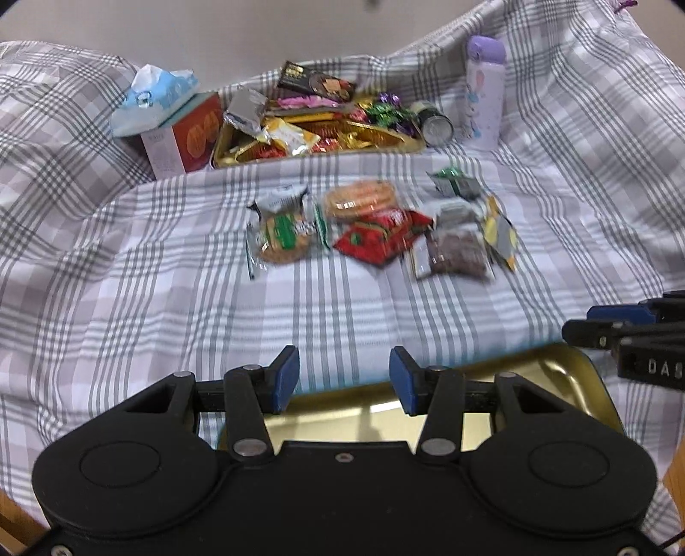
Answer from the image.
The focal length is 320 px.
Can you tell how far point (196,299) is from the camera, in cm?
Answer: about 26.7 cm
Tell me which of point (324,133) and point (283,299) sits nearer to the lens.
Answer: point (283,299)
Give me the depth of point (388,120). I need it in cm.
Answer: about 42.2 cm
